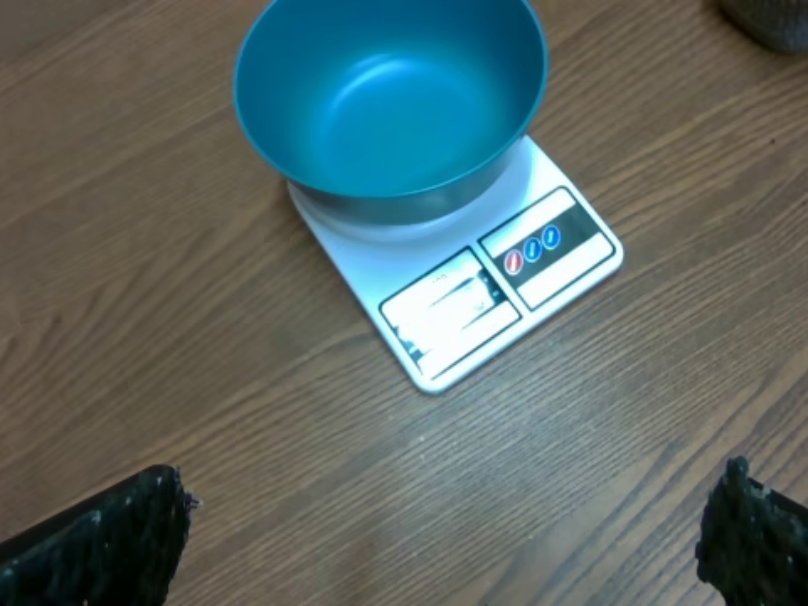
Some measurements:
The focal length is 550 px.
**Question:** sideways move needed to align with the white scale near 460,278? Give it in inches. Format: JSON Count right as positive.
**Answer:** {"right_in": 0.2}

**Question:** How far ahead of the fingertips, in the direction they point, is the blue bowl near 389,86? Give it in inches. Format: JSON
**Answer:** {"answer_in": 12.4}

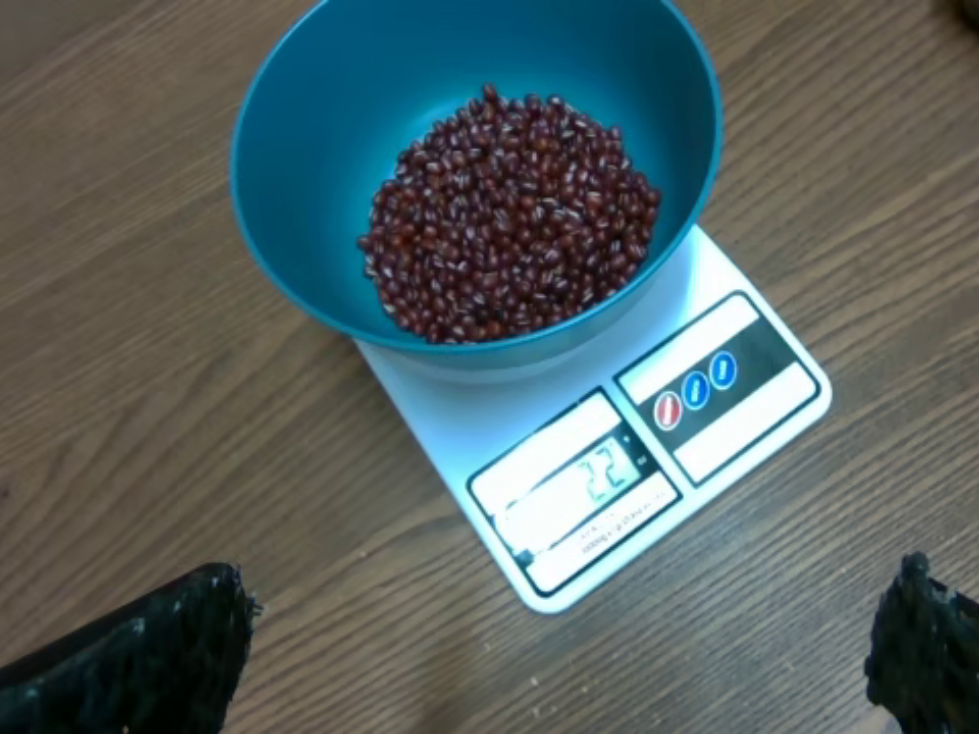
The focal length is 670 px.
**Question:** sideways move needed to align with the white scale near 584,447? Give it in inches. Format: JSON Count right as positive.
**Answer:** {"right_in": 0.2}

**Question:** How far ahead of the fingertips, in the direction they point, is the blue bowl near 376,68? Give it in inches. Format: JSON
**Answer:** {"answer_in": 9.0}

